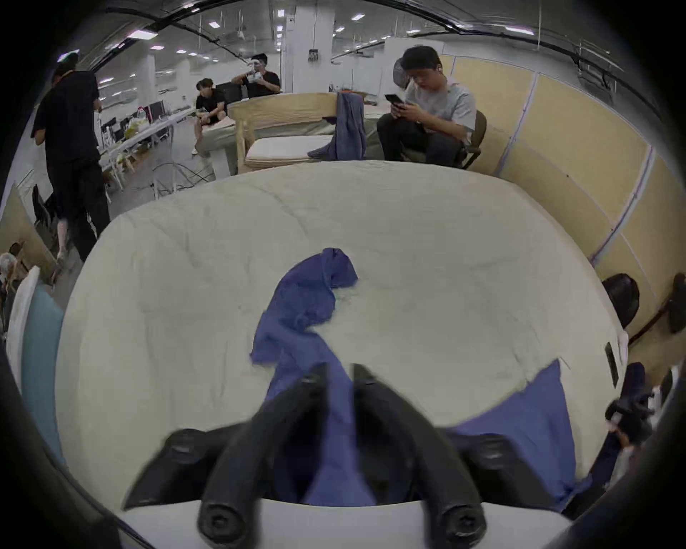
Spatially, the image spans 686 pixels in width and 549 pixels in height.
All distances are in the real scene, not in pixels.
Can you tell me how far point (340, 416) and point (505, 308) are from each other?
0.350 m

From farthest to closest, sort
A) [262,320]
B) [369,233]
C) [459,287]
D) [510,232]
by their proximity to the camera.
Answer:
[510,232]
[369,233]
[459,287]
[262,320]

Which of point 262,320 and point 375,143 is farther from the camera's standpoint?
point 375,143

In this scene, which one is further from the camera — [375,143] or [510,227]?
[375,143]

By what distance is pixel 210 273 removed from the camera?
30.2 cm

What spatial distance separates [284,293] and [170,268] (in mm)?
256

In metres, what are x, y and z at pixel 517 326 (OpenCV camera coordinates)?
(0.327, 0.095, 0.284)

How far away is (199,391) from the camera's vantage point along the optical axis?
0.191 m

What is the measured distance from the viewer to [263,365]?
0.227 metres

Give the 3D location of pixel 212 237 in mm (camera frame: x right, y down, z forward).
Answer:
(-267, -78, 354)

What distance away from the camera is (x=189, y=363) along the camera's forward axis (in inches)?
8.27

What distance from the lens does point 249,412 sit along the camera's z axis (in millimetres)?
190

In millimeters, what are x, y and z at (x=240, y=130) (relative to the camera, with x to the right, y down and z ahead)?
(-434, -609, 643)

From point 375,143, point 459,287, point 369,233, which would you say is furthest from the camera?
point 375,143

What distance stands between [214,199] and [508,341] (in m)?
0.720

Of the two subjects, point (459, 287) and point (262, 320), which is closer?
point (262, 320)

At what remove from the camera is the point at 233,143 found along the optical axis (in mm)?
1174

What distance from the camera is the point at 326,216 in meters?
0.412

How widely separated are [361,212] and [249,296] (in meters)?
0.287

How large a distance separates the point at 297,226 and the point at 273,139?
828 mm

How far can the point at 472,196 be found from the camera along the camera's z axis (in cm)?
56.6

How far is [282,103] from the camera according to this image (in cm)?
46.9

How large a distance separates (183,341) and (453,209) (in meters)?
0.661
